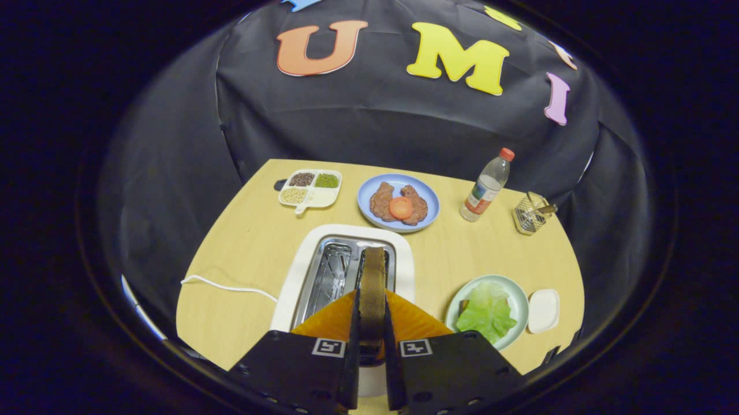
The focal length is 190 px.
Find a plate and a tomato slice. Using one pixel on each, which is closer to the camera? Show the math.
Plate: pixel (396, 180), depth ≈ 50.6 cm
Tomato slice: pixel (401, 206), depth ≈ 42.1 cm
Depths: 42.1 < 50.6
Closer: tomato slice
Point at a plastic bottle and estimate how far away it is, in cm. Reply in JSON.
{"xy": [493, 176], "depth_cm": 33.9}
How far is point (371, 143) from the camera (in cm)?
62.3
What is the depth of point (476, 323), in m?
0.222
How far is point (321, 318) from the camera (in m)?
0.090
